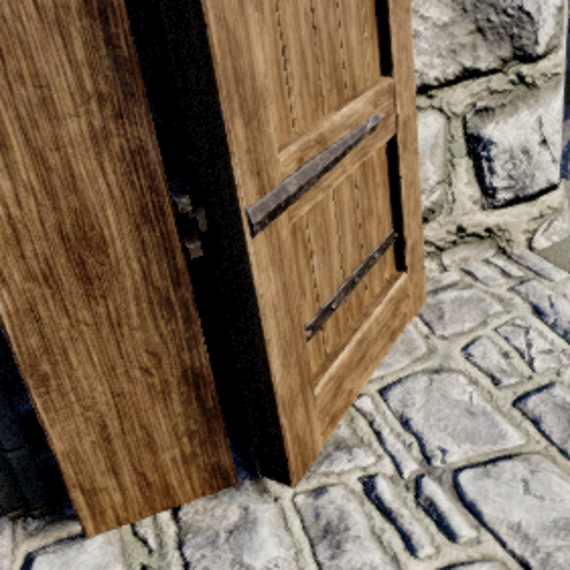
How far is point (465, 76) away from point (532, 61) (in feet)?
0.72

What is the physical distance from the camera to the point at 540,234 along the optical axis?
2238mm

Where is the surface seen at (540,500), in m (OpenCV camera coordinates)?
(0.50, 0.43, 1.38)

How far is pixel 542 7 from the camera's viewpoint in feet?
6.10

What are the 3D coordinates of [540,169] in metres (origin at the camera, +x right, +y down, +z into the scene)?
(0.80, -0.37, 2.11)

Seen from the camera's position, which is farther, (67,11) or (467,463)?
(467,463)

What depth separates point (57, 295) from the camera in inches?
45.8

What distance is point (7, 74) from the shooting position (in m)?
0.97

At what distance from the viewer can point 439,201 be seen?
2.02m

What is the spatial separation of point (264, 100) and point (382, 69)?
0.58 m

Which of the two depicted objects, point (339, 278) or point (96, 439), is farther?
point (339, 278)

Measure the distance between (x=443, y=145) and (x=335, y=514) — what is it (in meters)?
1.10

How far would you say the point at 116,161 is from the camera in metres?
1.09

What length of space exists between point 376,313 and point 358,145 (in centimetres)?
47

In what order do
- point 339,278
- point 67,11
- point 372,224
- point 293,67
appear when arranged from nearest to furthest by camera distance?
point 67,11 → point 293,67 → point 339,278 → point 372,224

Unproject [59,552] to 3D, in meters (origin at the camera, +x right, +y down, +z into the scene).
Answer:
(-0.50, 0.58, 1.42)

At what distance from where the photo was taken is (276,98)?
123cm

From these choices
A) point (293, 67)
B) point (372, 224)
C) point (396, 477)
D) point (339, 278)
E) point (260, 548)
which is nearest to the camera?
point (293, 67)

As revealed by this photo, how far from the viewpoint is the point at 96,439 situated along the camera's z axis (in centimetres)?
133

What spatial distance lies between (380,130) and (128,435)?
3.00ft

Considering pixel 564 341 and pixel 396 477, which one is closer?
pixel 396 477

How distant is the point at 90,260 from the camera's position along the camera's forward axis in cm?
116

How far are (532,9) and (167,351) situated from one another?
1.41 meters
